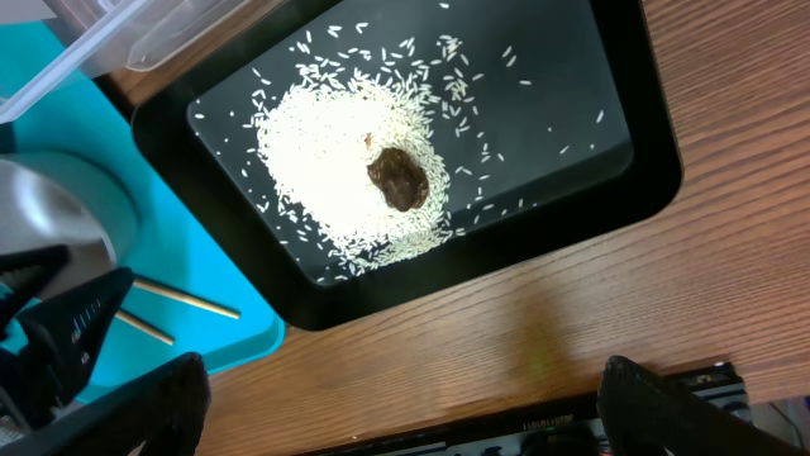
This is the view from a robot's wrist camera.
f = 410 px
How much left-right adjustment before the fingers are lined up with the black tray @ column 600, row 188?
a) left by 12 centimetres b) right by 12 centimetres
=> b
How much farther forward along the gripper's axis is the black tray @ column 600, row 188 than the fingertips?
a) 17 centimetres b) 9 centimetres c) 32 centimetres d) 58 centimetres
=> a
